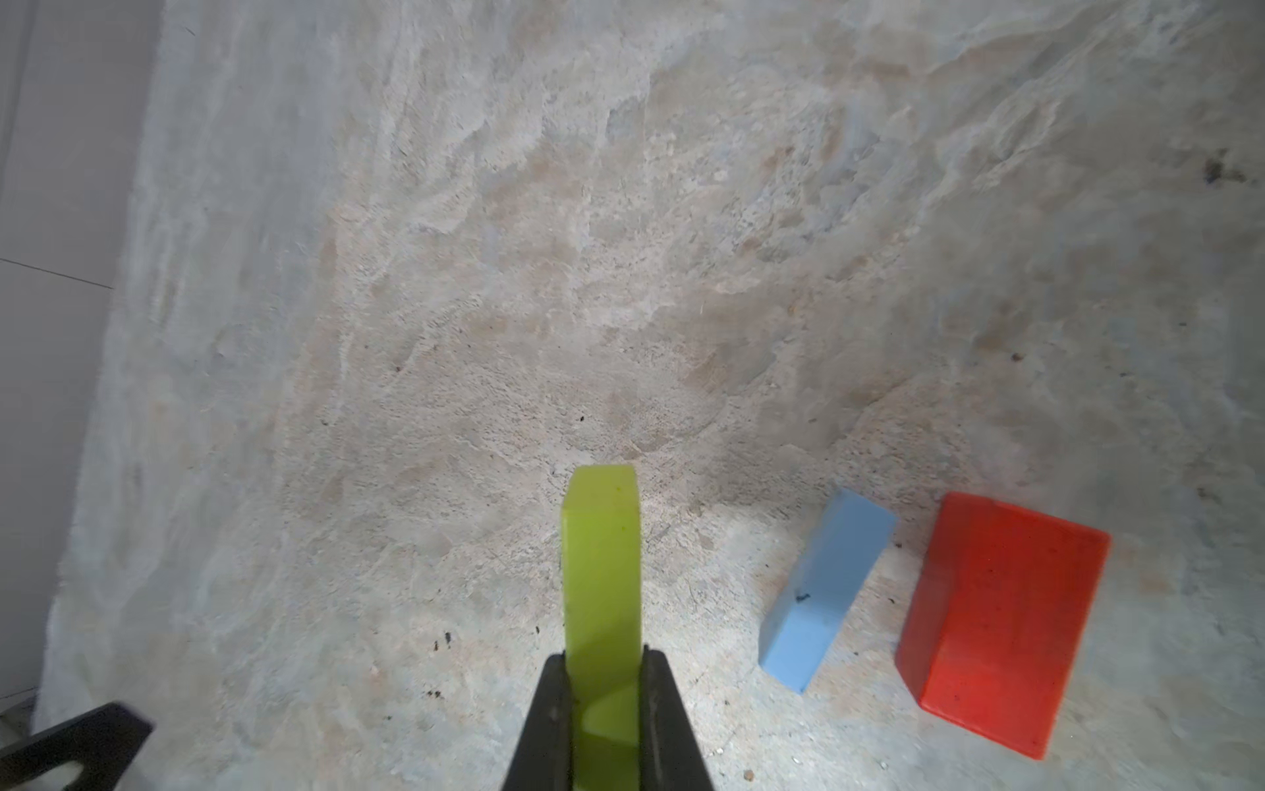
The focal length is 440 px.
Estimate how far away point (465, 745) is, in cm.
21.0
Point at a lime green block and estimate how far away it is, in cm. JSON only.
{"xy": [599, 506], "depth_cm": 8.3}
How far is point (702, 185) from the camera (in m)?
0.187
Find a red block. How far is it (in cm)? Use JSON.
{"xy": [1012, 567], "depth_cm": 12.2}
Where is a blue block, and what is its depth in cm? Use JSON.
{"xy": [850, 539], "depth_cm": 13.5}
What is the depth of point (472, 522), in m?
0.216
